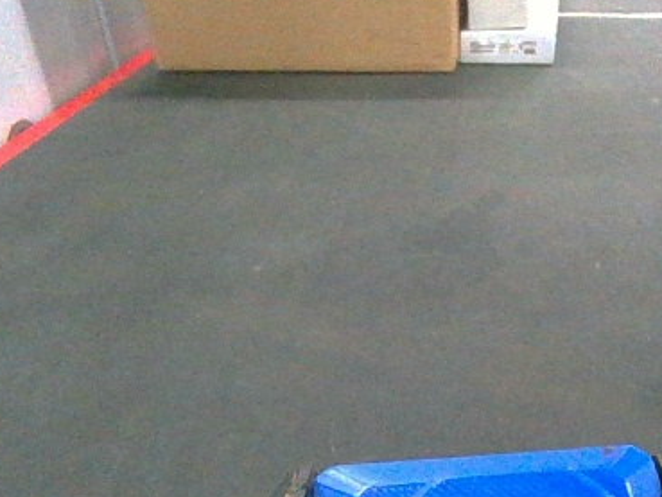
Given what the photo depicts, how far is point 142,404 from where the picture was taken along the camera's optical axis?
1.604 feet

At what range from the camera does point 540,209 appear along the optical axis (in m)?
0.682

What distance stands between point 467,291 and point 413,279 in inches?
1.90

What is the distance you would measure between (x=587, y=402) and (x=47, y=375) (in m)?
0.373

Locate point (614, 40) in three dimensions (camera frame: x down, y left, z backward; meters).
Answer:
(-0.339, -0.461, -1.179)

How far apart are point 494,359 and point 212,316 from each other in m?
0.222

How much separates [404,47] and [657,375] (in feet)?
2.369

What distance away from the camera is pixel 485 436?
422mm

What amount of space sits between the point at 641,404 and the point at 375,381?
0.567 feet

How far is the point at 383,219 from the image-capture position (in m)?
0.693

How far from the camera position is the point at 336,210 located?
0.719 meters

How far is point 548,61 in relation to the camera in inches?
42.53

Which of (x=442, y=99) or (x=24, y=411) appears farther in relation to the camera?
(x=442, y=99)

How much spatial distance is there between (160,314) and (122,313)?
0.106ft

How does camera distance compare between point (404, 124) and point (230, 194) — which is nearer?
point (230, 194)

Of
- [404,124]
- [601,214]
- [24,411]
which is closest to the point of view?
[24,411]

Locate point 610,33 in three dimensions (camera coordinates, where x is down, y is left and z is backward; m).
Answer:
(-0.361, -0.468, -1.214)

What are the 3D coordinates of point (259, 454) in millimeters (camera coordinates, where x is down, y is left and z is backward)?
(125, 43, -434)

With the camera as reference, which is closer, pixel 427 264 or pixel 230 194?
pixel 427 264

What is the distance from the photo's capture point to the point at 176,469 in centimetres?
43.2

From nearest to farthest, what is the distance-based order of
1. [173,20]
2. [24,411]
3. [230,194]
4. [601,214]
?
[24,411] < [601,214] < [230,194] < [173,20]

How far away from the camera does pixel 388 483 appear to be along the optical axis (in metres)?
0.083

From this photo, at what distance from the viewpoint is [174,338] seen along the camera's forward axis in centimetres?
55.6
